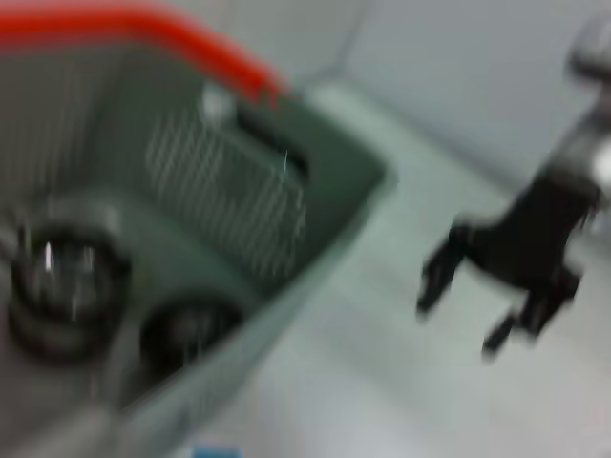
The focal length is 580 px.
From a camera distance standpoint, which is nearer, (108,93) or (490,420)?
(108,93)

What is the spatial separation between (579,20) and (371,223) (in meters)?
0.396

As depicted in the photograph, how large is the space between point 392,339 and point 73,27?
39.4 cm

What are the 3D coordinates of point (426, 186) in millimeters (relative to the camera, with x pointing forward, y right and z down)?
(881, 192, -70)

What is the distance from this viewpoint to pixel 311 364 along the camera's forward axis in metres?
0.517

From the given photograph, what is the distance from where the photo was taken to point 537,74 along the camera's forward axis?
83.7cm

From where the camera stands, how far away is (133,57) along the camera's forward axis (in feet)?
1.528

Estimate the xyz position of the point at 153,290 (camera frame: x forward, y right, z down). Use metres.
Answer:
(0.502, -0.126, 0.050)

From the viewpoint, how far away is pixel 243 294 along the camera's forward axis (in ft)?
1.727

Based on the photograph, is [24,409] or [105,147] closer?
[24,409]

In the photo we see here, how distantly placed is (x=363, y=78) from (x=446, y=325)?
0.510 metres

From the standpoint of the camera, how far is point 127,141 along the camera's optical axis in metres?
0.503

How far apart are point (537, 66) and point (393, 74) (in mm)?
222

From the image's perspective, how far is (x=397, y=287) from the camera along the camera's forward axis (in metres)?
0.654

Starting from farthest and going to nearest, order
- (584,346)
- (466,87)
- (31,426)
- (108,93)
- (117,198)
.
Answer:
1. (466,87)
2. (584,346)
3. (117,198)
4. (108,93)
5. (31,426)

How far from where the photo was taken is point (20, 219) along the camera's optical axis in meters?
0.476

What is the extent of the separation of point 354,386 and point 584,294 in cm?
45.4

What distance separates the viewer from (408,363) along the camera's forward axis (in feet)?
1.852

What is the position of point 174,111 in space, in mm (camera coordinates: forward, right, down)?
(487, -104, -102)

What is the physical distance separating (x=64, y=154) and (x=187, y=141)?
98 mm

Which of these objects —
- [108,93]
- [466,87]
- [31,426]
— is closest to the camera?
[31,426]

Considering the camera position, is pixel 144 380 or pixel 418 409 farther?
pixel 418 409

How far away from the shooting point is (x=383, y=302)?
62.3 cm
